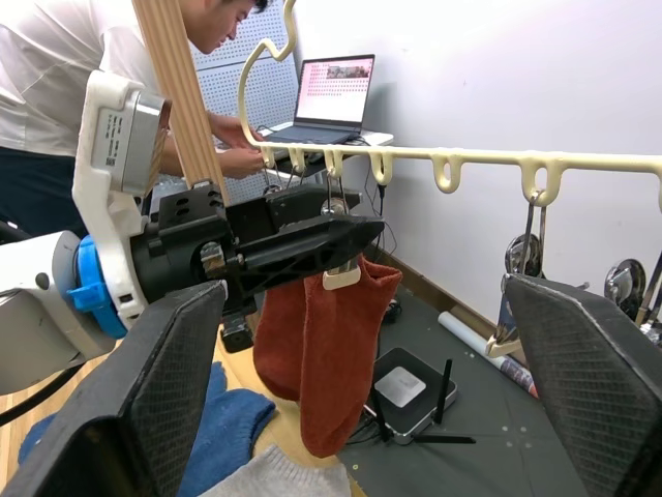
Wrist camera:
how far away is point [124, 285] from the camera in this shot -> 15.5 cm
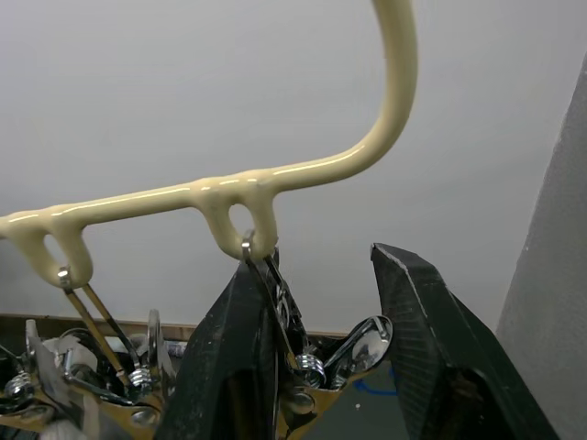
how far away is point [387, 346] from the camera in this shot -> 7.9 cm
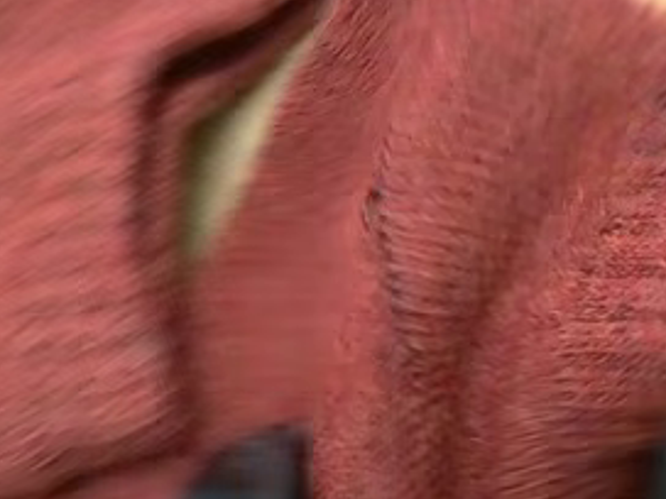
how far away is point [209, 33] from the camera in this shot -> 12.9 cm
